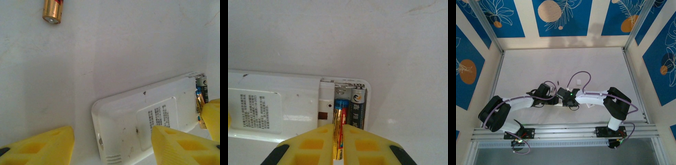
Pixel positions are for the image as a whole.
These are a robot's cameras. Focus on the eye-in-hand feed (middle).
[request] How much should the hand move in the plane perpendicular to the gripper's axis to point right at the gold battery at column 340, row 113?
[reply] 1 millimetre to the right, then 12 millimetres up
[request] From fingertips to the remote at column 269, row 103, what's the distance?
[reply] ~52 millimetres
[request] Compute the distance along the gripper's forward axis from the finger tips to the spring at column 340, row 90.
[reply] ~11 millimetres
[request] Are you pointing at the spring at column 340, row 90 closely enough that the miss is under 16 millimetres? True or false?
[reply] false
